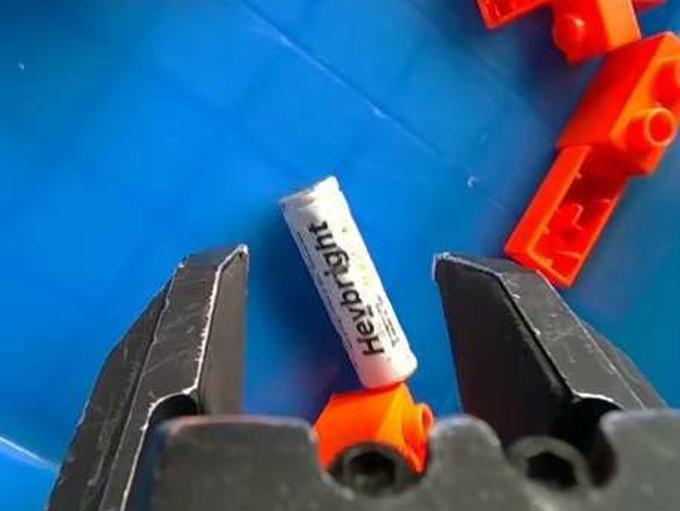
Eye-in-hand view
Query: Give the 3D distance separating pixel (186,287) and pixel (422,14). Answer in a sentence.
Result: I'd say 4.0 inches.
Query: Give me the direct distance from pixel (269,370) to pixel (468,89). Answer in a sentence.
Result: It's about 3.4 inches.
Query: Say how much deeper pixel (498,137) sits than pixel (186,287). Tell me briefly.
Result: 2.9 inches farther.
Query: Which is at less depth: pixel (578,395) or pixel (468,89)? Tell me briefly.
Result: Pixel (578,395), I think.
